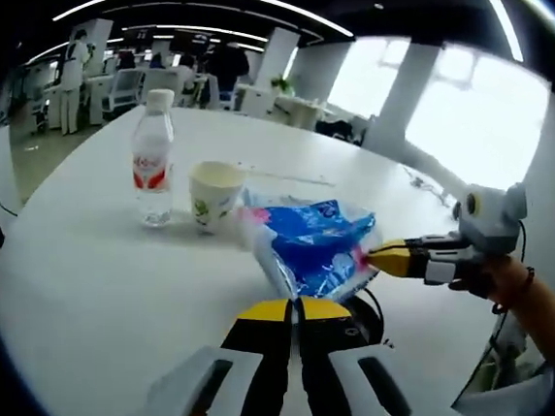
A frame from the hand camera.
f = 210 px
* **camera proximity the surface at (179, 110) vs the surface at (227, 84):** The surface at (179, 110)
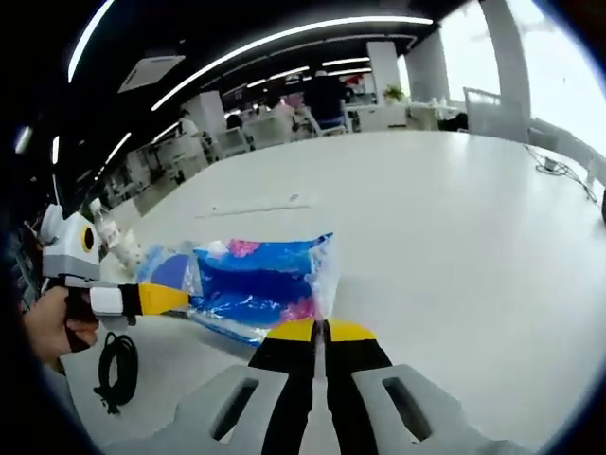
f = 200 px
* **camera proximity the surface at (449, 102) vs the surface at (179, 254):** The surface at (179, 254)
